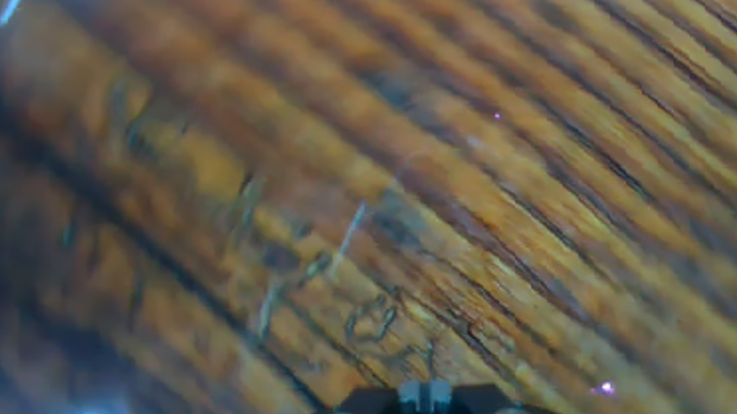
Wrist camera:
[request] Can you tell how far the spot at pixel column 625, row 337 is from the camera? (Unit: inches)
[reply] The camera is 16.2 in from the spot at pixel column 625, row 337.
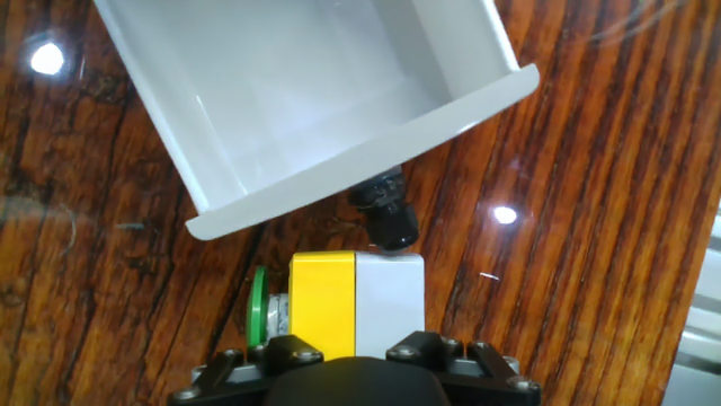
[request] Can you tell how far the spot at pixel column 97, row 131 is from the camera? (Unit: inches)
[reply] The camera is 11.7 in from the spot at pixel column 97, row 131.
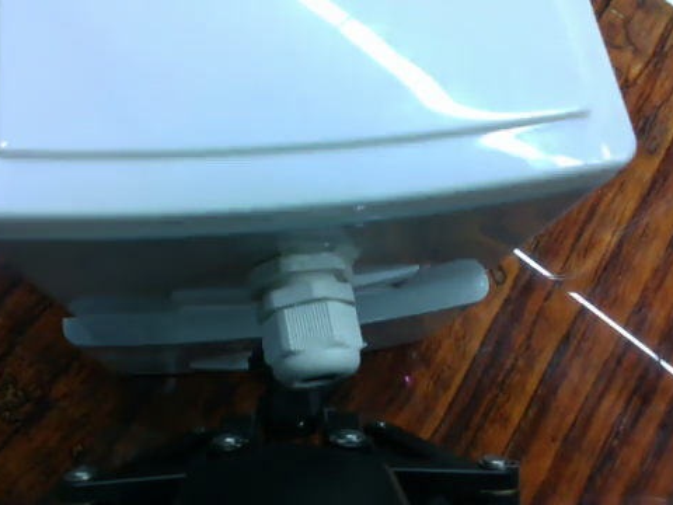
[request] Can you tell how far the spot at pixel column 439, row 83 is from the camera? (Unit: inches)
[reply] The camera is 6.2 in from the spot at pixel column 439, row 83.
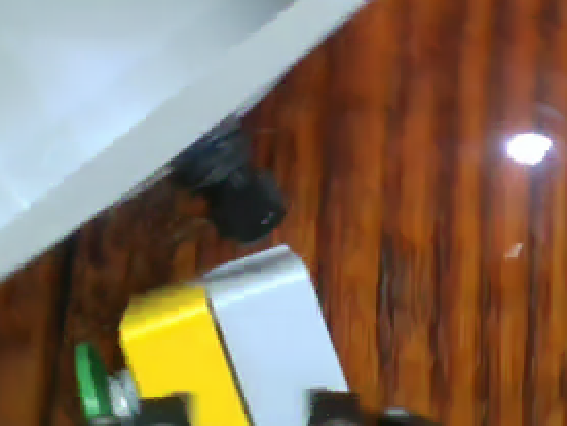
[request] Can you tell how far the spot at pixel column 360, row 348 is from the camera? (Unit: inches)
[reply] The camera is 15.1 in from the spot at pixel column 360, row 348.
